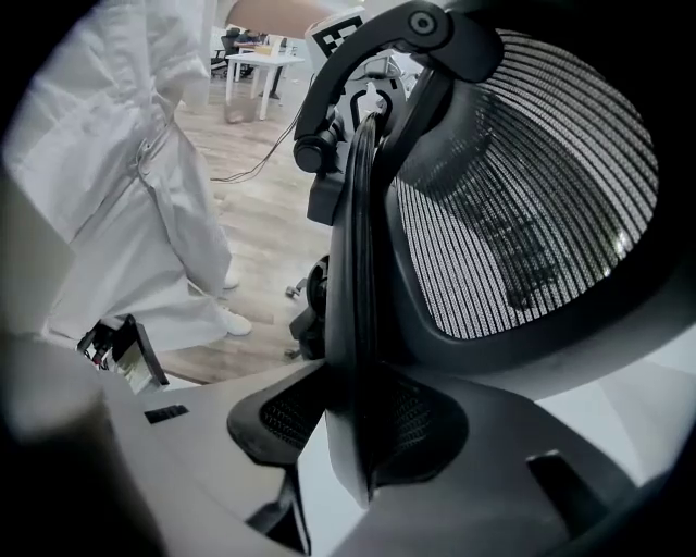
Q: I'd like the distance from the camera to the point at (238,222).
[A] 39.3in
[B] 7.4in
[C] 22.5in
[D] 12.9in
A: [A] 39.3in
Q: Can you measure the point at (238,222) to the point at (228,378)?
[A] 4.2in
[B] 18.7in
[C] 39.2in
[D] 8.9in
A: [C] 39.2in
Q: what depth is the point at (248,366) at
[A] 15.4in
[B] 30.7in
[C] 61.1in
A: [B] 30.7in
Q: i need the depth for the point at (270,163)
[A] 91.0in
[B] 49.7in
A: [B] 49.7in
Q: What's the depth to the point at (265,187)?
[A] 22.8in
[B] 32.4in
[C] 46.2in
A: [C] 46.2in
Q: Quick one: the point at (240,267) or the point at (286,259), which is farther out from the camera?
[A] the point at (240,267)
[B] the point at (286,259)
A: [B] the point at (286,259)
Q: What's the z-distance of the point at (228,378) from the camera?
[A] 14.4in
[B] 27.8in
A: [B] 27.8in
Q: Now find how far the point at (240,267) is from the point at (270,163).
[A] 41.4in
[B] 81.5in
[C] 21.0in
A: [A] 41.4in
